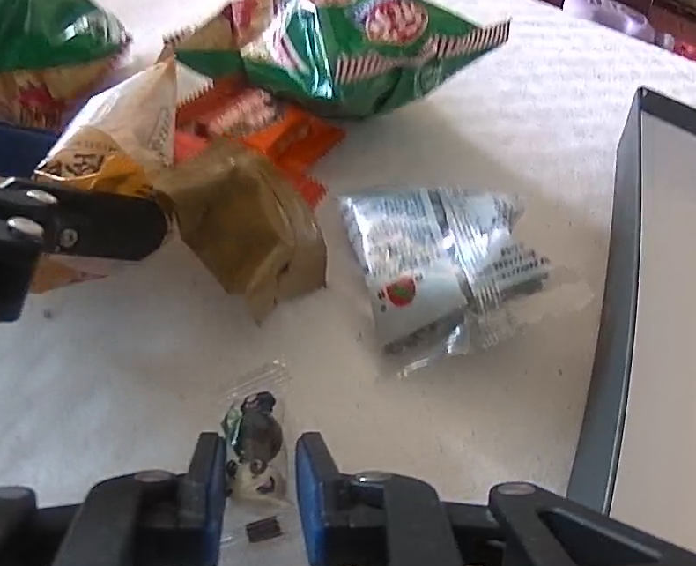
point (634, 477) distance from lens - 19.9 cm
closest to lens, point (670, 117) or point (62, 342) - point (62, 342)
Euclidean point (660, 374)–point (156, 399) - 18.6 cm
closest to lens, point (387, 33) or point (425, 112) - point (387, 33)
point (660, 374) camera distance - 23.2 cm
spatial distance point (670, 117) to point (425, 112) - 13.6 cm
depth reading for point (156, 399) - 20.0 cm
